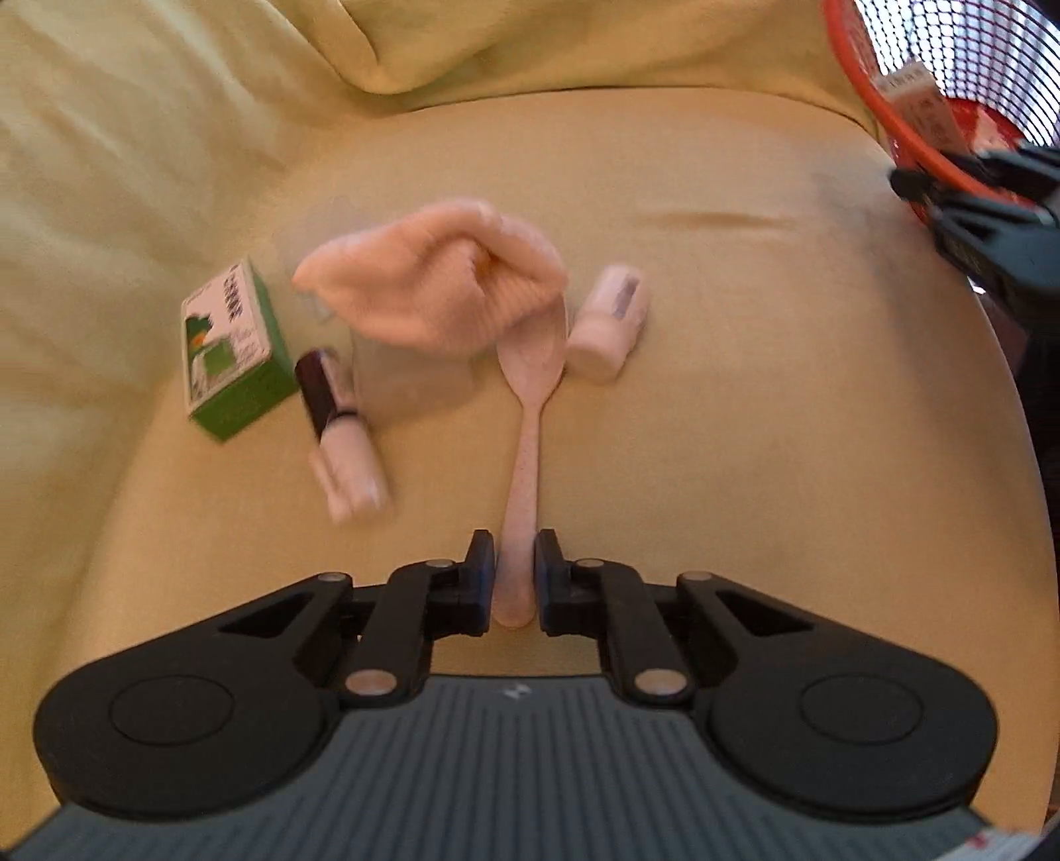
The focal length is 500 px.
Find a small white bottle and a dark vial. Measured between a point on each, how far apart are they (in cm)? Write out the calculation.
Small white bottle: at (610, 322), depth ≈ 18.6 cm
Dark vial: at (338, 431), depth ≈ 18.7 cm
Offset across the image ≈ 11.3 cm
Depth offset = 18.7 - 18.6 = 0.1 cm
Distance = √(offset across the image² + depth offset²) = √(11.3² + 0.1²) = 11.3 cm
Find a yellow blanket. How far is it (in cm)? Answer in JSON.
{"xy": [761, 411], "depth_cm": 17.4}
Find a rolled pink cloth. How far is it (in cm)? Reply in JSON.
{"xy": [436, 284], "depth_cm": 16.9}
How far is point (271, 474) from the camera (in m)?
0.200
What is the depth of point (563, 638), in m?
0.141
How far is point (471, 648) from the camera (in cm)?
14.3
